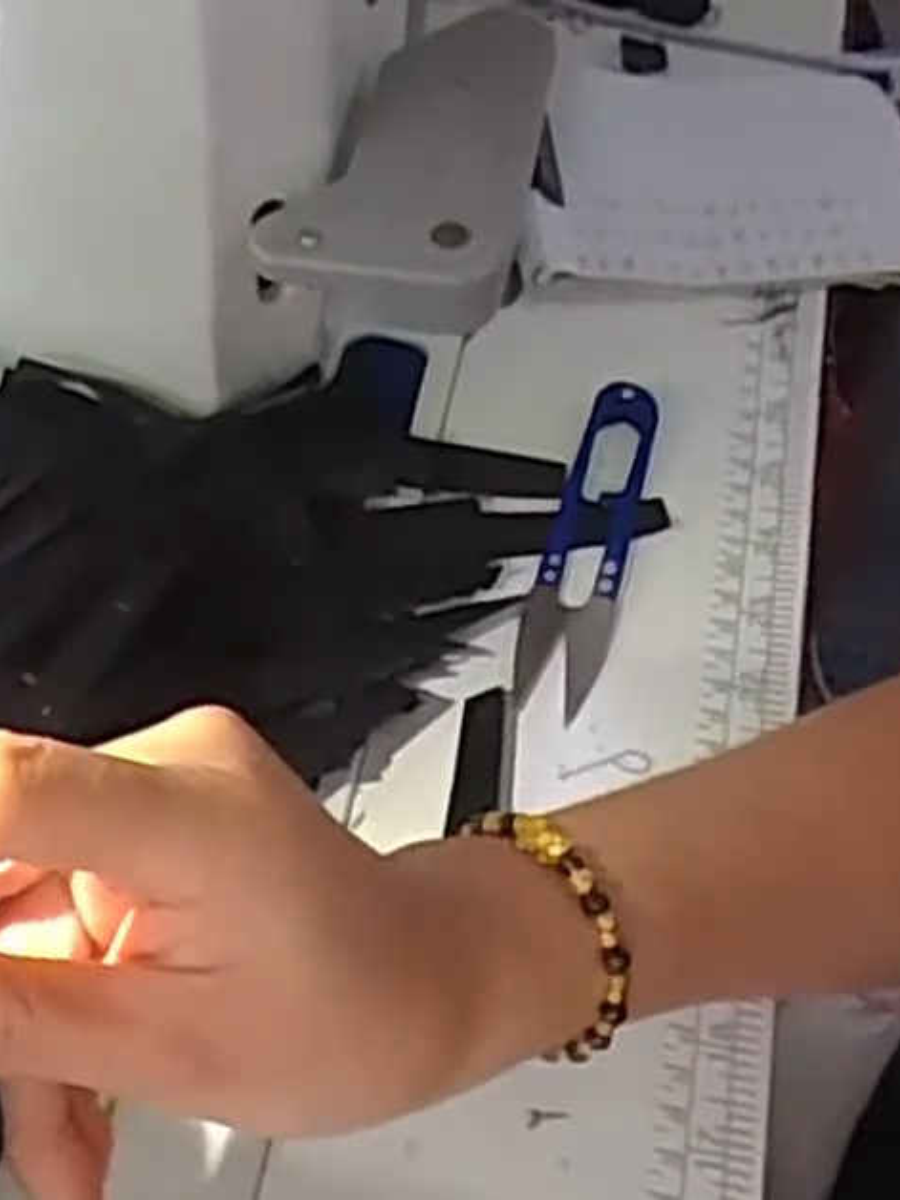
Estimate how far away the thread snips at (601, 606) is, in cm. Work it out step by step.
Opposite edges: (625, 381), (515, 709)
True span ≈ 10.6 cm
Span in pixels = √((625 - 515)² + (709 - 381)²) = 346 px
Focal length ≈ 1490 px
Depth = focal length · true span / span in pixels = 1490 · 10.6 / 346 = 45.6 cm
